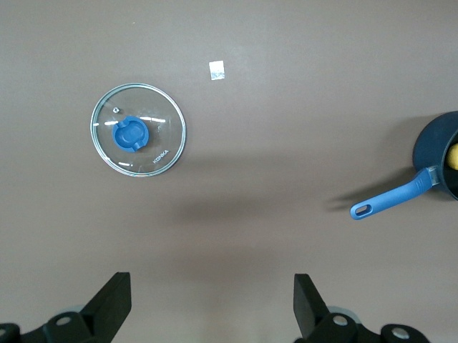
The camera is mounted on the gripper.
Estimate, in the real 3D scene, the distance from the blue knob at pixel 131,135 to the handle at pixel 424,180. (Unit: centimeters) 50.5 centimeters
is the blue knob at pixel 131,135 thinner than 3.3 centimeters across Nope
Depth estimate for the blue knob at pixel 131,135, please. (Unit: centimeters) 46.8 centimeters
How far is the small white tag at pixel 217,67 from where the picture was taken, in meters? 0.491 meters
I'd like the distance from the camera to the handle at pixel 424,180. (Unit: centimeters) 47.1 centimeters
